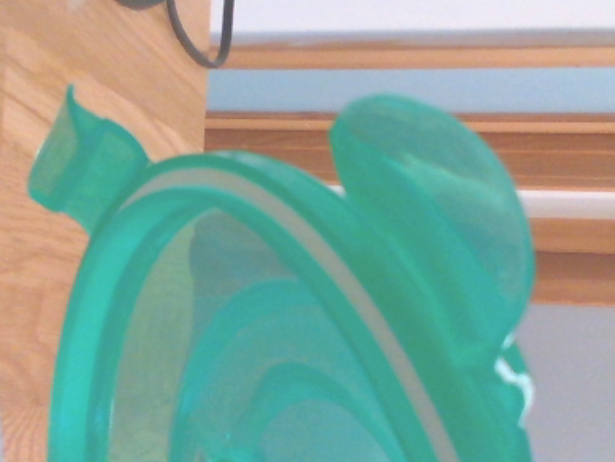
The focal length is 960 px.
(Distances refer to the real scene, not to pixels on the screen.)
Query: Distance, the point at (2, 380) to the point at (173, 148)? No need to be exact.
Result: 23 centimeters
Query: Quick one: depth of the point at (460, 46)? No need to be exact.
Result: 107 centimeters
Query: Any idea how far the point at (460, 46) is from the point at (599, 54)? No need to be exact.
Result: 15 centimeters
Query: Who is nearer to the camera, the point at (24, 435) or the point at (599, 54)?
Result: The point at (24, 435)
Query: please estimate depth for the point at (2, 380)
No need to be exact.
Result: 40 centimeters
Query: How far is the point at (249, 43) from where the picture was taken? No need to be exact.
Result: 111 centimeters
